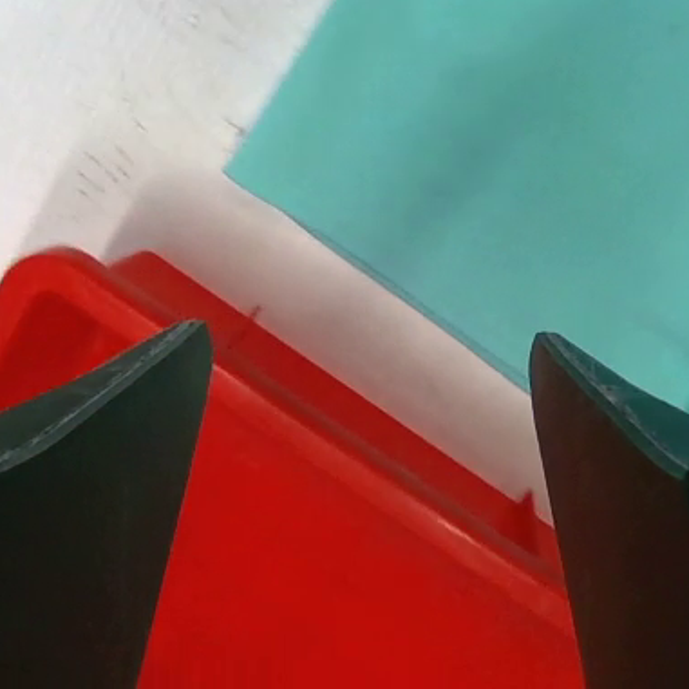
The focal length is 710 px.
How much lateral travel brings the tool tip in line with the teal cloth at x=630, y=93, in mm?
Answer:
95 mm to the right
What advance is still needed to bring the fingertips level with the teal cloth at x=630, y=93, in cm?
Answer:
14.4 cm
